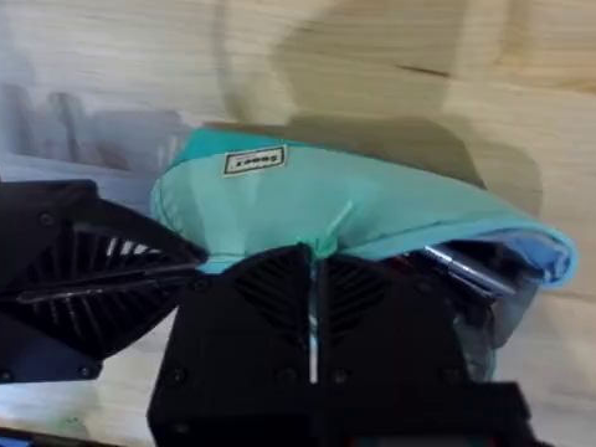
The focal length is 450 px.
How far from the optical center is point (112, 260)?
0.660 ft

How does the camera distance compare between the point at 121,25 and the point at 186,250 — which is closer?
the point at 186,250

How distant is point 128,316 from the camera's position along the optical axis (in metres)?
0.210

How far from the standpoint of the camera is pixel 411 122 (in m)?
0.265

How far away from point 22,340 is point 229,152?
126 millimetres

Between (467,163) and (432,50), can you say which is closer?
(432,50)

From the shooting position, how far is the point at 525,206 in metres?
0.283

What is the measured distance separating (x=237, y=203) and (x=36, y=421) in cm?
35.5

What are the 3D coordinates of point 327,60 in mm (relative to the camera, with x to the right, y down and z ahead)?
(16, -92, 254)

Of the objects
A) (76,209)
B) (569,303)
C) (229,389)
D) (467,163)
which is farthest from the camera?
(569,303)

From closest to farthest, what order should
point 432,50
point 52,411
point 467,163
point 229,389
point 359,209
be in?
point 229,389 < point 359,209 < point 432,50 < point 467,163 < point 52,411

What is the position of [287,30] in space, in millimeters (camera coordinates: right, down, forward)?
(-6, -106, 249)

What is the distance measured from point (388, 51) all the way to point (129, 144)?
16.8cm

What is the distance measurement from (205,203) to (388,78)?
0.407 ft

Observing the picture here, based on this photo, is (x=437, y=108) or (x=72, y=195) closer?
(x=72, y=195)

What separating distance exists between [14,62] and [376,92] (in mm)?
215

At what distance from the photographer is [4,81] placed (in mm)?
279

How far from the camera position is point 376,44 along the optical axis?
0.247 metres

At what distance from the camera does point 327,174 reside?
0.220 meters

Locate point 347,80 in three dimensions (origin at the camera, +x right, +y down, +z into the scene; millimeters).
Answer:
(28, -82, 258)

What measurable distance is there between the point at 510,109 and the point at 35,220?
246 mm

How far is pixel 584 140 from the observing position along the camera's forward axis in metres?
0.260

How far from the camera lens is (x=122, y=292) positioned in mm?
205
